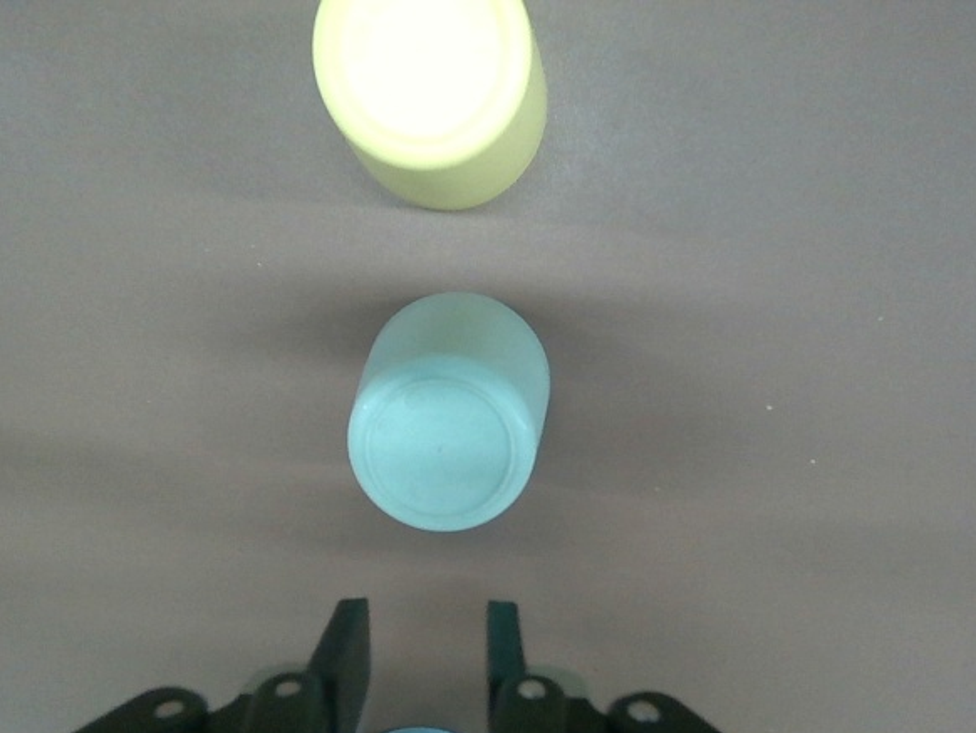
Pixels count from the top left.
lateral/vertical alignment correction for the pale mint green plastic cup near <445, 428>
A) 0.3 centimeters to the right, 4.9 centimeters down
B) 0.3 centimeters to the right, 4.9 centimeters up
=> B)
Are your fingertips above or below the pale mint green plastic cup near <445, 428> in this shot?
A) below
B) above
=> A)
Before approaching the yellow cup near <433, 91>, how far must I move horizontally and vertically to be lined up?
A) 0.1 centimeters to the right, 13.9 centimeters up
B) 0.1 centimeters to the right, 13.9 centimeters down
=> A)
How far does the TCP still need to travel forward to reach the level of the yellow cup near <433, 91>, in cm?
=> 1.8 centimeters
